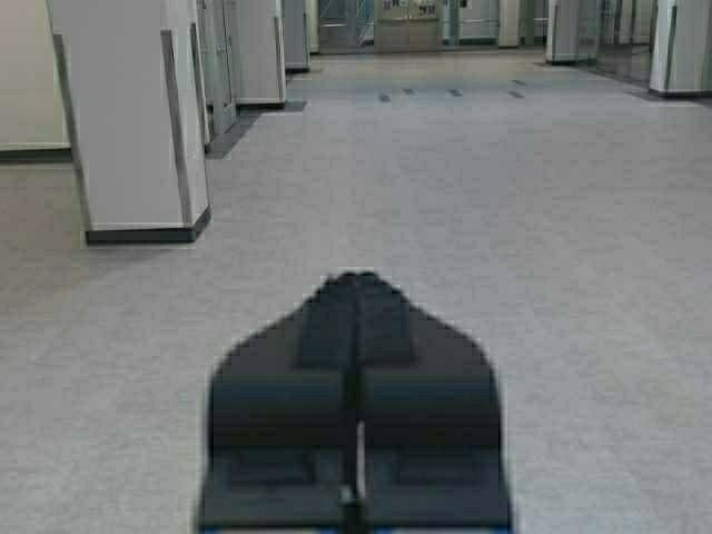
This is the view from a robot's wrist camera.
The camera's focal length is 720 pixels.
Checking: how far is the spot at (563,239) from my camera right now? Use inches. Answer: 140.7 inches
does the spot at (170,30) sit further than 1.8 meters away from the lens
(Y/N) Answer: Y
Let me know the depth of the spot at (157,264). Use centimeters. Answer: 337.1 centimeters
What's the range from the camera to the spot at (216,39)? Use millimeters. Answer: 6396 millimeters
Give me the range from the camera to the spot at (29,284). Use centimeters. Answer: 317.0 centimeters
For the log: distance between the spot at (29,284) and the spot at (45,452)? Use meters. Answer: 1.404 meters
